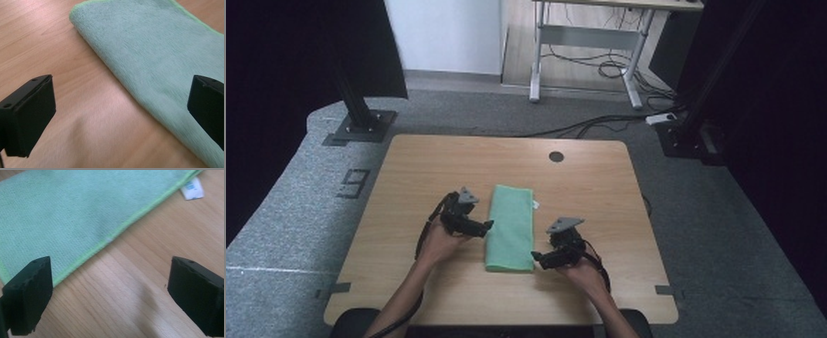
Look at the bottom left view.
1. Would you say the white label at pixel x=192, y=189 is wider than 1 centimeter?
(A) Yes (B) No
(A)
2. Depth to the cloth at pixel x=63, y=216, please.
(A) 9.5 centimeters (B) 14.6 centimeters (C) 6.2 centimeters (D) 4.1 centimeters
(B)
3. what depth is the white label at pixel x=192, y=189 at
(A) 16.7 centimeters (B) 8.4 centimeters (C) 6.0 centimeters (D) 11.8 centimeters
(A)
